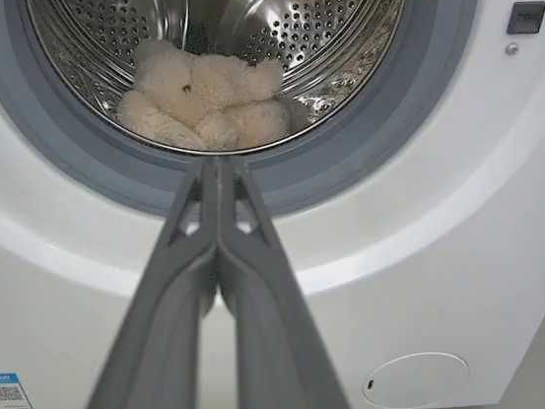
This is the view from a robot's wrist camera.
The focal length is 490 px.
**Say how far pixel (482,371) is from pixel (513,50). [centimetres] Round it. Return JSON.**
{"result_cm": 37}

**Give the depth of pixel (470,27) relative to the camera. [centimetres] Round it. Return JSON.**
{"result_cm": 33}

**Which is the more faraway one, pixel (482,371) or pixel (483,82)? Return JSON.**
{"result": "pixel (482,371)"}

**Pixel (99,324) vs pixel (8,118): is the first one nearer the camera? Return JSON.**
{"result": false}

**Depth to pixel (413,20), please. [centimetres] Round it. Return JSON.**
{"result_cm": 35}

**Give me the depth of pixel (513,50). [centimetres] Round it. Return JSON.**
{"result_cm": 34}

